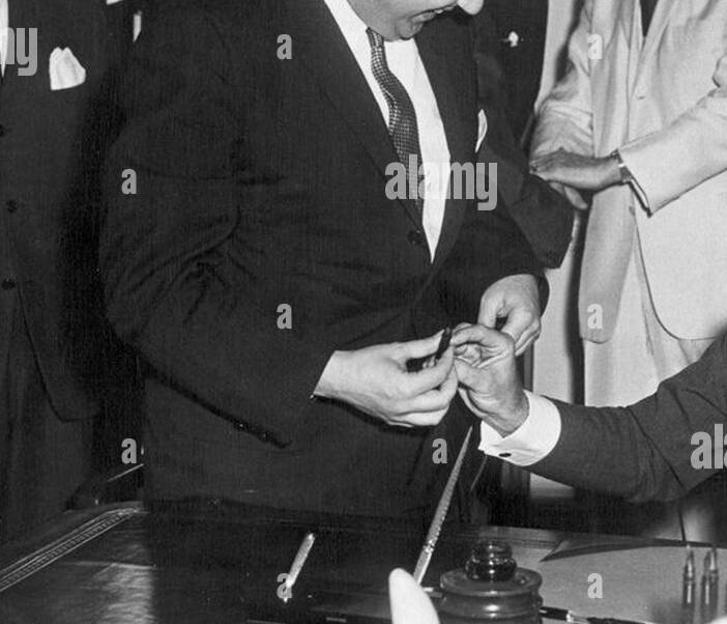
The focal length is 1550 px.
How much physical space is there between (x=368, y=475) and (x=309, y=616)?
705 millimetres

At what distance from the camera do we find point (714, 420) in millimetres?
2583

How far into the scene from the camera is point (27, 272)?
3974 mm

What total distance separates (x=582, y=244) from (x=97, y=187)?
1.67 m

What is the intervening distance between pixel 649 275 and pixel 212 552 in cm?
240

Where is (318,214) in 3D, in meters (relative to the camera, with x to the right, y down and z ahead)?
(-0.07, -0.15, 2.45)

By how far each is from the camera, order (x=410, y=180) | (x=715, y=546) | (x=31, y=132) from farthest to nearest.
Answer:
1. (x=31, y=132)
2. (x=410, y=180)
3. (x=715, y=546)

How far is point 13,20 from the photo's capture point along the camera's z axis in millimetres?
3930

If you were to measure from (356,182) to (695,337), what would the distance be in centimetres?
200

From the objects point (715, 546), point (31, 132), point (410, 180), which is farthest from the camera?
point (31, 132)

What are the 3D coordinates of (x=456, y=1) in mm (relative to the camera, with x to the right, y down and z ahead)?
(143, -480, 2376)

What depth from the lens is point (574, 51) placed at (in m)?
4.52

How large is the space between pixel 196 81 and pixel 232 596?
82cm

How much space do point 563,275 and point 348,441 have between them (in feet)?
9.58

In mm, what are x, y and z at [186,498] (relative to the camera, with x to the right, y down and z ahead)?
(-267, 281, 2382)

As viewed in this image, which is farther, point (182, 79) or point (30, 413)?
point (30, 413)

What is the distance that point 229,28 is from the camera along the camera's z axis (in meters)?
2.36

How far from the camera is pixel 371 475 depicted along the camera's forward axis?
2.52 m

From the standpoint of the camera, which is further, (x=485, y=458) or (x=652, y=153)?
(x=652, y=153)

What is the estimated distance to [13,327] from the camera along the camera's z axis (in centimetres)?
401

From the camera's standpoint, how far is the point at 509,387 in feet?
7.87

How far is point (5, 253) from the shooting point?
3.93 meters
